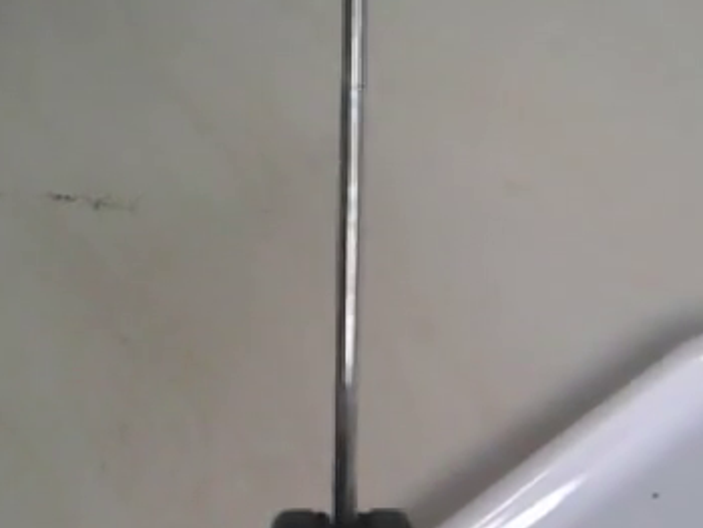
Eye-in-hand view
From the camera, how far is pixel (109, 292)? About 39 cm
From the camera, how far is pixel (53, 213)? About 44 cm
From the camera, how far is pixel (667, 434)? About 27 cm
